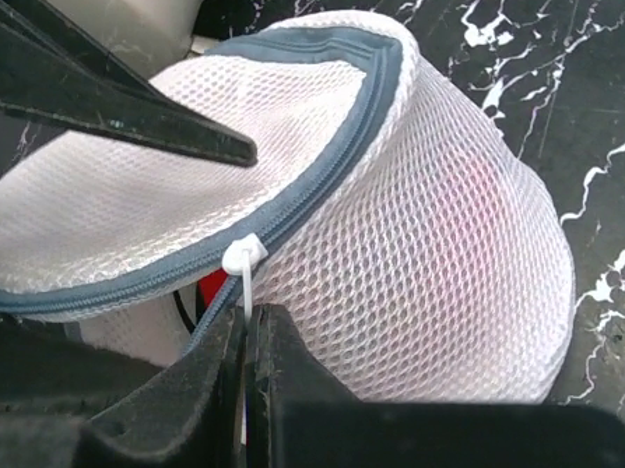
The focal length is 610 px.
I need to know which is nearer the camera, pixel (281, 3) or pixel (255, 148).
Pixel (255, 148)
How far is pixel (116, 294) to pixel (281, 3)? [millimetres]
About 285 mm
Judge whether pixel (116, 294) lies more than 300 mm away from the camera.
No
